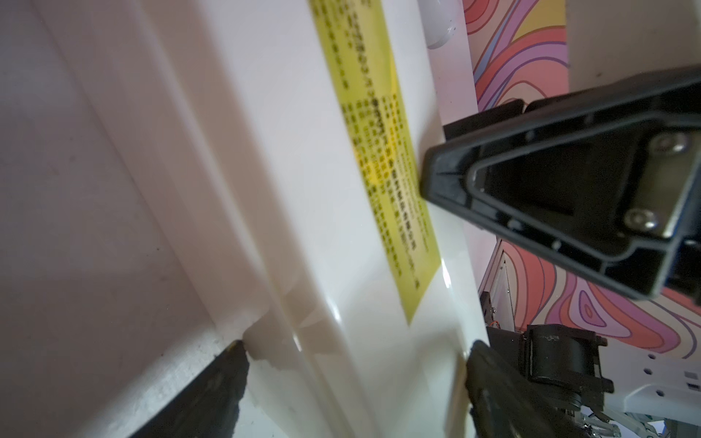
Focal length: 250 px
How far off is point (414,118) from whoever took this picture (millimeters)? Format: JSON -> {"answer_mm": 78}
From where this photo was taken, how far away is point (508,22) (millimeters)? Format: JSON -> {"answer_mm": 473}
In this image, is point (468,171) over 100 mm away from the camera? Format: JSON -> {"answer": false}
Can you tell how far point (432,400) is from the camera (millimeters)? Format: JSON -> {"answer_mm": 86}
From where this photo was taken, how far away is point (424,203) (millimeters)? Format: JSON -> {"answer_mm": 84}
